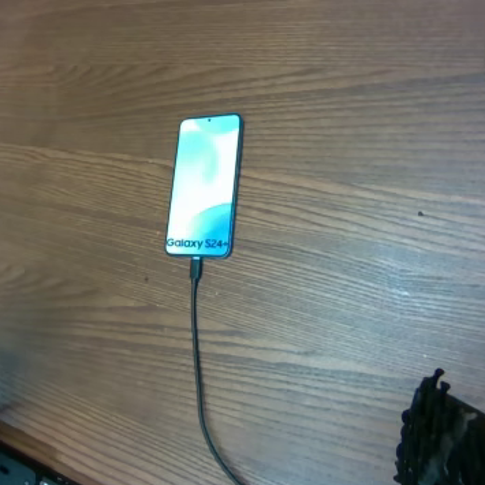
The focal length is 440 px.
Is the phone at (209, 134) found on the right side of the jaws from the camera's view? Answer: Yep
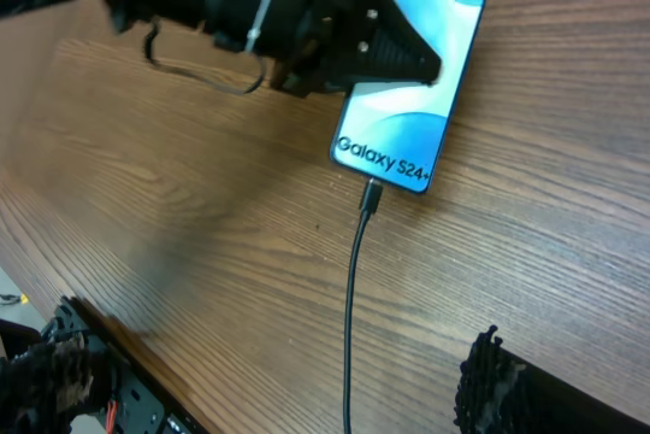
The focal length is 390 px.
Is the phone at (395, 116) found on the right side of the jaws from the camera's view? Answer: Yep
